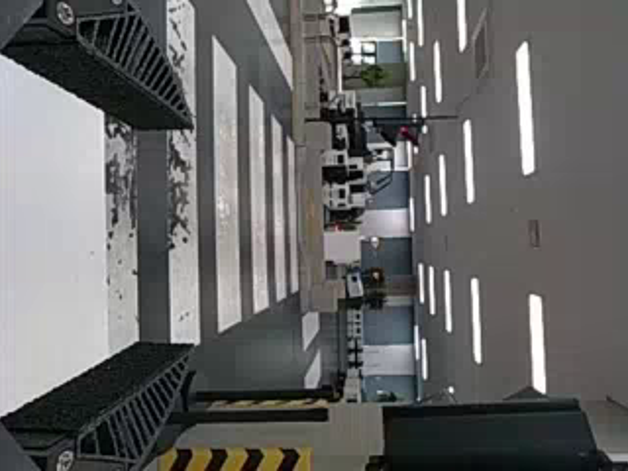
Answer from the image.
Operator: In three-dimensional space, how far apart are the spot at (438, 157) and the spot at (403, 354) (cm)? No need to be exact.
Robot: Roughly 653 centimetres in a straight line.
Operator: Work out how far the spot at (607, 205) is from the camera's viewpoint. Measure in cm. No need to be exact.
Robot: 265 centimetres or so.
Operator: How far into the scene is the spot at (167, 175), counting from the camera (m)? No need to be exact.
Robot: Maybe 2.51 metres.
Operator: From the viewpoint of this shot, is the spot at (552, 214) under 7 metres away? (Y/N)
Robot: Y
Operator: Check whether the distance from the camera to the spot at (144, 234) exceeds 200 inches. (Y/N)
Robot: N
